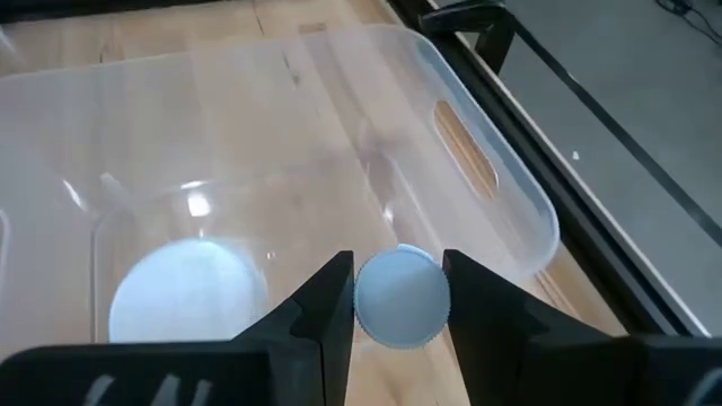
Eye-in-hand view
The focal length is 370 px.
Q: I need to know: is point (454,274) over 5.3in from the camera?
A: No
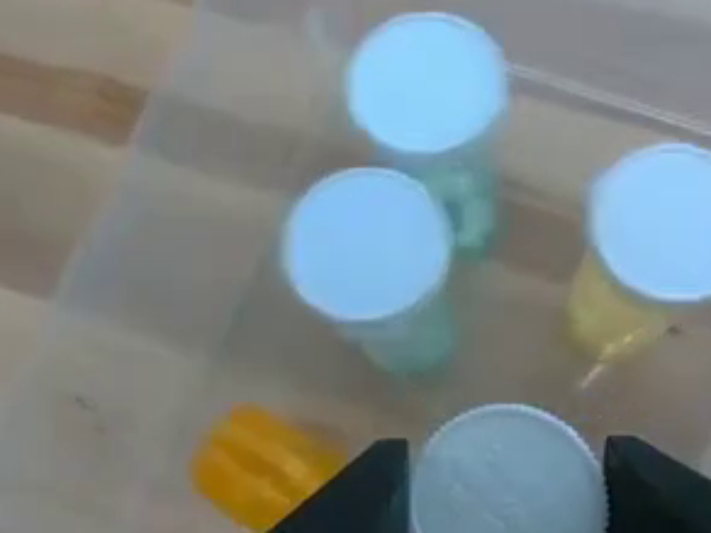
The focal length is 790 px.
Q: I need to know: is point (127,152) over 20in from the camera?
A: No
